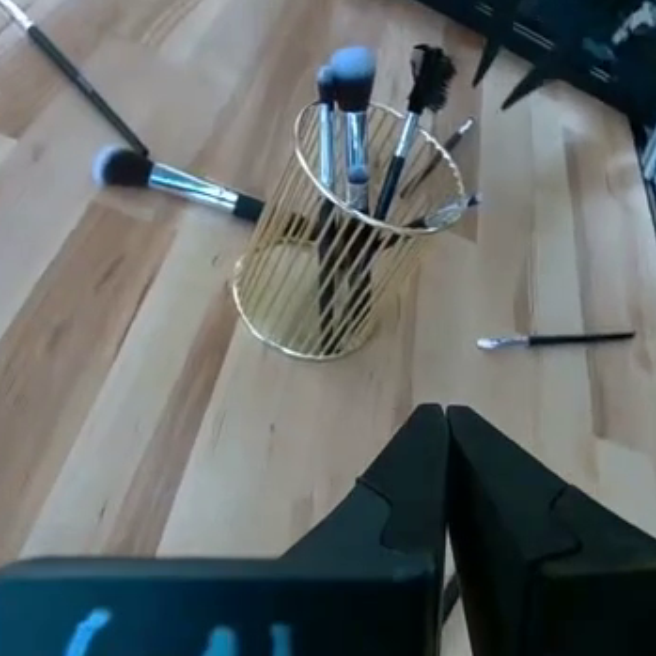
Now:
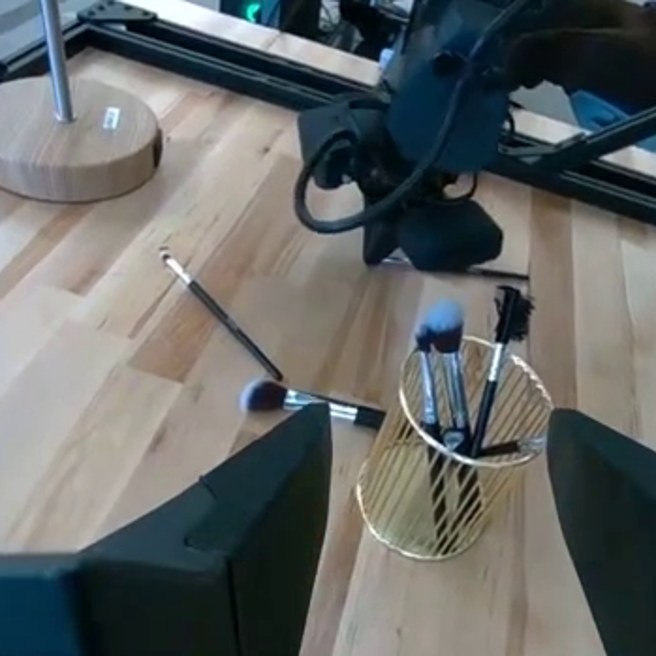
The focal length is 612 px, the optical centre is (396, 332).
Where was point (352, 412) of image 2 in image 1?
[231, 200]
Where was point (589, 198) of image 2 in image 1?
[507, 41]
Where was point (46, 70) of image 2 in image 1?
out of view
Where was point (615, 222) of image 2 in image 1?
[530, 73]
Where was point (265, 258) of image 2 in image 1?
[134, 22]
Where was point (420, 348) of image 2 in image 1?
[321, 101]
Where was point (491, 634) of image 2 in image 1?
[372, 435]
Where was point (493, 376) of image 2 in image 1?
[400, 151]
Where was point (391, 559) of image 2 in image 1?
[268, 356]
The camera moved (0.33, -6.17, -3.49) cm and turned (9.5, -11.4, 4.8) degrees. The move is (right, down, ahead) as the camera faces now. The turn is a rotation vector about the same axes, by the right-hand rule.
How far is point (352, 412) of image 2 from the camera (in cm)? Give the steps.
In image 1: (231, 200)
Lens distortion: small
With the camera's turn undone = (231, 200) rotated by (-9.5, 11.4, -4.8) degrees = (353, 315)
Shift in y = 315 - 412 = -97 px
Pixels from centre = 315 - 332 = -17 px
Depth = (focal length · move down - pixels from centre · move ahead) / shift = (612 · (-6.17) - (-17) · (-3.49)) / (-97) = (-3776.04 - 59.33) / (-97) = -3835.37 / (-97) = 39.5 cm
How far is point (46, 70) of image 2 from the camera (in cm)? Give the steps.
In image 1: out of view, so can't triangulate
Estimated depth ≈ 57.7 cm
